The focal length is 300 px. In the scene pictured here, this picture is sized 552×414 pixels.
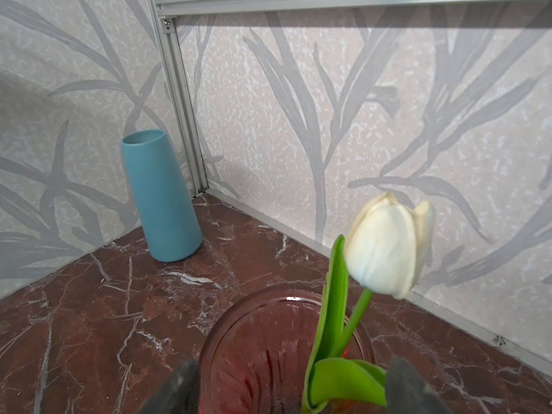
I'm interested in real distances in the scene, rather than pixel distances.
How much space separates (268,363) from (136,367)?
286mm

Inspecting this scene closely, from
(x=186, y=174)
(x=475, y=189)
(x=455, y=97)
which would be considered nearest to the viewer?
(x=455, y=97)

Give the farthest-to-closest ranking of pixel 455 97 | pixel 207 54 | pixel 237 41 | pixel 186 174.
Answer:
1. pixel 186 174
2. pixel 207 54
3. pixel 237 41
4. pixel 455 97

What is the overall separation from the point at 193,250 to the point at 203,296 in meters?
0.105

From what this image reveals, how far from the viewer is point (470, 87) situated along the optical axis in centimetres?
32.4

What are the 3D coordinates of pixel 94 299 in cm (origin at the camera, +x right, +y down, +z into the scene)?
(-30.2, 14.5, 51.3)

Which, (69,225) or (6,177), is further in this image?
(69,225)

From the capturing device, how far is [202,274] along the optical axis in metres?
0.537

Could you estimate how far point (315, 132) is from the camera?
50.3cm

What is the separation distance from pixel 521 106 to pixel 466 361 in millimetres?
293

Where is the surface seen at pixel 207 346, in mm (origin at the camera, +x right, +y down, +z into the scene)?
(-40, 77, 179)

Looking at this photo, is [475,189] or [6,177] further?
[6,177]

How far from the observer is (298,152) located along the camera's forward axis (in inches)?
21.70

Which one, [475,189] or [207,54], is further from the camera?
[207,54]

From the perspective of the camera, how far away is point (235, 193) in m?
0.757

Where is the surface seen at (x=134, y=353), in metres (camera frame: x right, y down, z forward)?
(-0.196, 0.190, 0.425)

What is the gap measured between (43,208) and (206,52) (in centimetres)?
43.5

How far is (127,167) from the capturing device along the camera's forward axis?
486mm

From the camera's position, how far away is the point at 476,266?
40.0 centimetres

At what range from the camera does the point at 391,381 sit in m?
0.086

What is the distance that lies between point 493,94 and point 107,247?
0.690 metres

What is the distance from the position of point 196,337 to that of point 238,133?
0.392m

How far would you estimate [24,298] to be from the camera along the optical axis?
53.0 centimetres
